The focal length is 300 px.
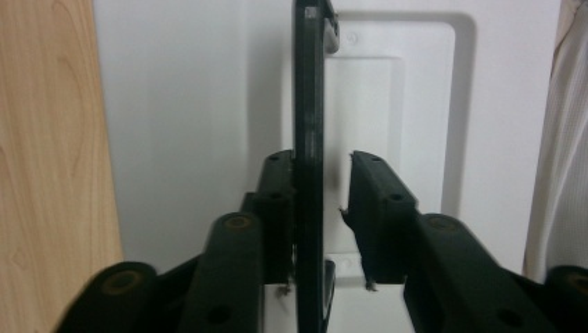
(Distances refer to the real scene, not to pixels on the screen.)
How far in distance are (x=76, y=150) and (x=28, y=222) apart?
8.3 centimetres

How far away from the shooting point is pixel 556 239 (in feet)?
0.951

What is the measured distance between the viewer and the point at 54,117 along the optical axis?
250 mm

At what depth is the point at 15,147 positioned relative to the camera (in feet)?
0.831

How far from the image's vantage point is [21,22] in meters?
0.236

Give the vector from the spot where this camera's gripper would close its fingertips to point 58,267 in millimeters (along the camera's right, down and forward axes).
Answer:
(-228, 87, 164)

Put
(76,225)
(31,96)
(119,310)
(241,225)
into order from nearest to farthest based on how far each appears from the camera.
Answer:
(119,310)
(241,225)
(31,96)
(76,225)

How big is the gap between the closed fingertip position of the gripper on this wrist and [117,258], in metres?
0.252

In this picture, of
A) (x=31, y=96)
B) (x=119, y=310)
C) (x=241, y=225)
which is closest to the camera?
(x=119, y=310)

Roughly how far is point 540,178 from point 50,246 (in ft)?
1.521

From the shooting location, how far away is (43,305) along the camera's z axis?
0.933 ft

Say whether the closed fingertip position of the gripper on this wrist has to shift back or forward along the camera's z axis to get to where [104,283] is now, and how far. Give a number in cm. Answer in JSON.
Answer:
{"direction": "back", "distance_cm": 5.7}

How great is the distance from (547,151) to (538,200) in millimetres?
48

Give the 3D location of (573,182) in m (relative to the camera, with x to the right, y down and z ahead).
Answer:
(0.255, 0.015, 0.270)

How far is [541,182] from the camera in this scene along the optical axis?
0.285 meters

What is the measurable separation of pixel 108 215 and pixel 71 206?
33mm

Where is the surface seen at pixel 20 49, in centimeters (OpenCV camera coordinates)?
(-21.9, -9.4, 23.9)

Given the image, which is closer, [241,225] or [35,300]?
[241,225]

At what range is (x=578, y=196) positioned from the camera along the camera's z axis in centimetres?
27.0

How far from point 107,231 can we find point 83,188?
0.044 m

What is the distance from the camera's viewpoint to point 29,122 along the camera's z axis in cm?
25.0

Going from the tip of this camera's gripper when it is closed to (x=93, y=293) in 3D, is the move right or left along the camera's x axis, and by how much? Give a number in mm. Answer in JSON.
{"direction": "left", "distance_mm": 47}

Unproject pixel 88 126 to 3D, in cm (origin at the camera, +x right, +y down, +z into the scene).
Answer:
(-17.3, -3.3, 25.2)

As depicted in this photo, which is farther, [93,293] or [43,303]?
[43,303]

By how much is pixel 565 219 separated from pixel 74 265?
1.513 ft

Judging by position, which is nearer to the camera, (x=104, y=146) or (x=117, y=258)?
(x=104, y=146)

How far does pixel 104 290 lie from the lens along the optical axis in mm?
54
